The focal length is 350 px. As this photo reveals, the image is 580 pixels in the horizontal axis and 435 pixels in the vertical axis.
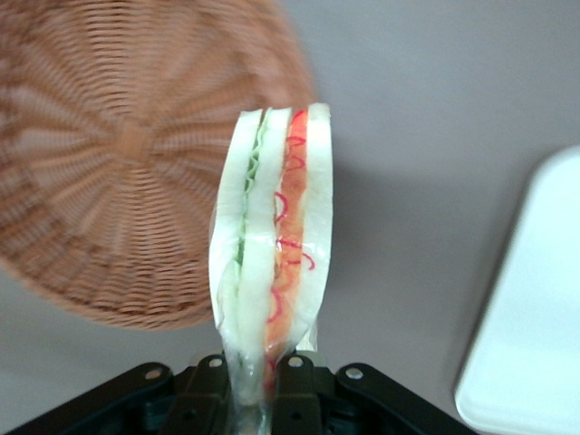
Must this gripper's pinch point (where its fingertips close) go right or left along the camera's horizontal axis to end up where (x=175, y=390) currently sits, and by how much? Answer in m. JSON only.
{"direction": "left", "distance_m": 0.025}

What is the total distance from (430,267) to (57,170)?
331 millimetres

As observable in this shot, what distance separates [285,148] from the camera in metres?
0.158

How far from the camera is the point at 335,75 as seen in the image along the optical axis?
26.5 centimetres

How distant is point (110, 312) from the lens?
0.943 ft

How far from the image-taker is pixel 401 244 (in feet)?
0.982

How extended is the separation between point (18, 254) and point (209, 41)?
9.12 inches

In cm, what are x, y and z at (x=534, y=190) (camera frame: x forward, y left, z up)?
(27.4, -19.0, 2.5)

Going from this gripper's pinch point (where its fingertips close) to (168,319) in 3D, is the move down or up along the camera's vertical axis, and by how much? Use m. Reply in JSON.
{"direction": "down", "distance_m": 0.025}

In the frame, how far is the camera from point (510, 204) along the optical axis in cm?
28.0

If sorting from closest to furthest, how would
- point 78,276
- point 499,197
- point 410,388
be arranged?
1. point 499,197
2. point 78,276
3. point 410,388

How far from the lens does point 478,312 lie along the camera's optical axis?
0.311m

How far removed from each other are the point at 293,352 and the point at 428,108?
0.219 metres

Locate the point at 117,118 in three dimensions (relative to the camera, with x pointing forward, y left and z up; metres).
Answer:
(0.279, 0.140, 0.083)

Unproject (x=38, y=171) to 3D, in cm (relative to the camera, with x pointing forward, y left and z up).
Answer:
(30.0, 21.8, 4.3)

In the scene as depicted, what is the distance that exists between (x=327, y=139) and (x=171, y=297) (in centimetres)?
20.2

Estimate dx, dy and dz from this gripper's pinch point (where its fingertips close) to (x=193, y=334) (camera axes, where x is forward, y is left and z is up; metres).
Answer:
(0.186, 0.087, -0.060)

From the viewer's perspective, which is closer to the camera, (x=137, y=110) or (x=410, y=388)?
(x=137, y=110)

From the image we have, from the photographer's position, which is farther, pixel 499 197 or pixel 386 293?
pixel 386 293

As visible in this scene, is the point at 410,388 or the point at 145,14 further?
the point at 410,388

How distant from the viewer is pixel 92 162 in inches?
11.52

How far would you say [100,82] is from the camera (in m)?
0.272

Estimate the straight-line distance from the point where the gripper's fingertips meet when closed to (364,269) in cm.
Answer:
16.5

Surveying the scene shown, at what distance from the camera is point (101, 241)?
0.314m

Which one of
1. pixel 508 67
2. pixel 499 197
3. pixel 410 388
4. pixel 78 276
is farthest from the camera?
pixel 410 388

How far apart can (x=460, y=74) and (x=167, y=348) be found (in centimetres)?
36.0

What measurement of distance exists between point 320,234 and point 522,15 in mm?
234
